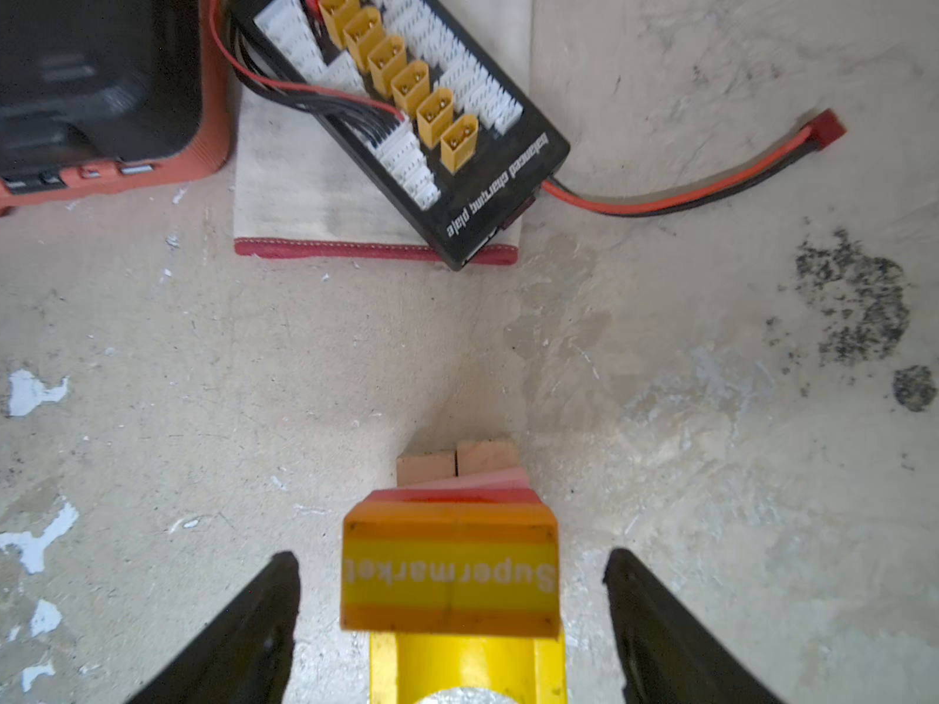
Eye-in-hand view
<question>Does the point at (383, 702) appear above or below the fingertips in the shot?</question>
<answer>In the shot, the point at (383, 702) is below the fingertips.</answer>
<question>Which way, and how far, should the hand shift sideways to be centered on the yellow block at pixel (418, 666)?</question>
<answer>I need to move sideways to line up with the yellow block at pixel (418, 666), and the move is 9 mm left.</answer>
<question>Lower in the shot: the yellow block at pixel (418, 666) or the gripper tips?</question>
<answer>The yellow block at pixel (418, 666) is lower in the shot.</answer>
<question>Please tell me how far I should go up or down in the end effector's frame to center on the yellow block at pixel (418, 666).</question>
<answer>The up/down move of the end effector in its own frame that lines it up with the yellow block at pixel (418, 666) is 52 mm down.</answer>
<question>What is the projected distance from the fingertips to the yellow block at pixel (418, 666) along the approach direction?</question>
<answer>Ignoring sideways offset, the yellow block at pixel (418, 666) is ahead of the fingertips along the tool axis by 8 mm.</answer>
